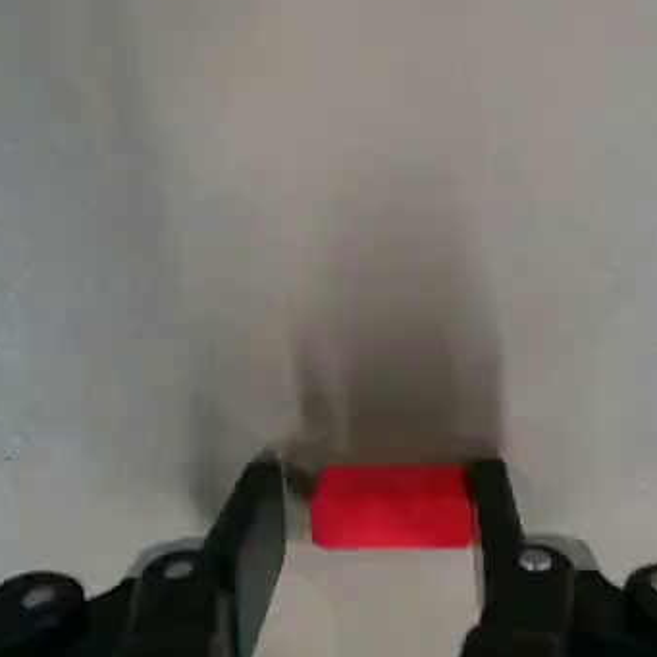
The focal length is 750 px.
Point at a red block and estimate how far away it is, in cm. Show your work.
Pixel: (367, 505)
Edges: (392, 467), (392, 548)
Span in the image = 548 - 467 = 81 px
Physical span ~ 1.5 cm
Depth = focal length * physical span / span in the image = 750 * 1.5 / 81 = 13.9 cm
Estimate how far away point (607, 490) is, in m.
0.15
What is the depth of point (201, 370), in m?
0.15
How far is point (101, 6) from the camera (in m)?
0.14
